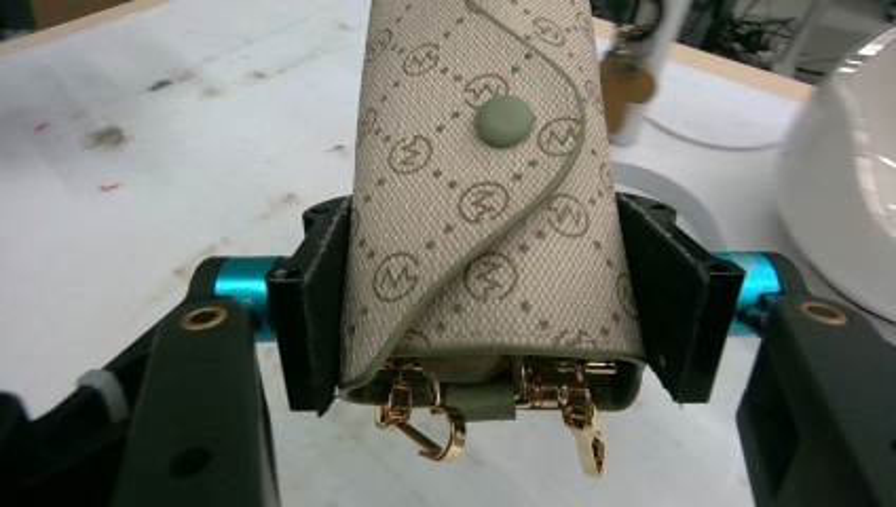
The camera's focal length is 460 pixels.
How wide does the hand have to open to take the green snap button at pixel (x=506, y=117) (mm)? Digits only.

12

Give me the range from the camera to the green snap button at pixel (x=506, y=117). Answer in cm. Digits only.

9.0

